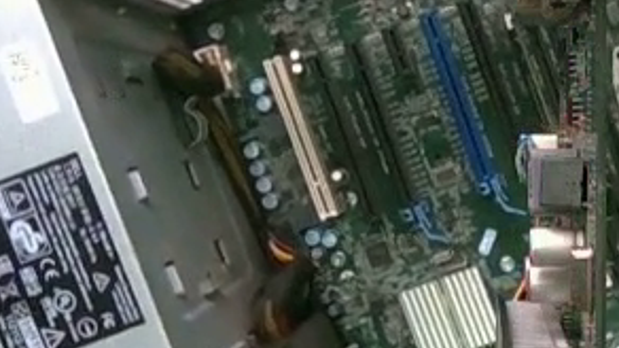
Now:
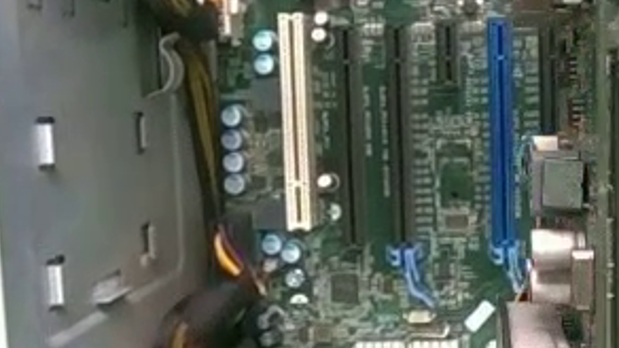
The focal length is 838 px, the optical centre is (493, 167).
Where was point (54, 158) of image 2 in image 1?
[147, 193]
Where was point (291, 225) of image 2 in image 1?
[322, 217]
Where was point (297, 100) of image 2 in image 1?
[297, 122]
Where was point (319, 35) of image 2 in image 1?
[297, 68]
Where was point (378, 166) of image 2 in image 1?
[374, 152]
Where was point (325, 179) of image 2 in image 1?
[337, 174]
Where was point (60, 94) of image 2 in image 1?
[135, 151]
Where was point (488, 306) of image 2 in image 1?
[492, 234]
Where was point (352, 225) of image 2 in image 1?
[368, 204]
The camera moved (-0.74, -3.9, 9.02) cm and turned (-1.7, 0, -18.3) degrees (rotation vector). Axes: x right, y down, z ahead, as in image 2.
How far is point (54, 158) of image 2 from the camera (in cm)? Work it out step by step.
In image 1: (147, 193)
Lens distortion: small
Without the rotation = (147, 193) rotated by (1.7, 0, 18.3) degrees = (160, 58)
Disparity in x = 160 - 54 = 106 px
Pixels from centre = 160 - 493 = -333 px
Depth = (focal length · move right - pixels from centre · move ahead) / disparity = (838 · (-0.74) - (-333) · 9.02) / 106 = (-620.12 - (-3003.66)) / 106 = 2383.54 / 106 = 22.5 cm
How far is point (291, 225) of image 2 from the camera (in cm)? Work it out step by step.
In image 1: (322, 217)
Lens distortion: small
Without the rotation = (322, 217) rotated by (1.7, 0, 18.3) degrees = (319, 136)
Disparity in y = 136 - 225 = -89 px
Pixels from centre = 136 - 167 = -31 px
Depth = (focal length · move down - pixels from centre · move ahead) / disparity = (838 · (-3.9) - (-31) · 9.02) / (-89) = (-3268.2 - (-279.62)) / (-89) = -2988.58 / (-89) = 33.6 cm
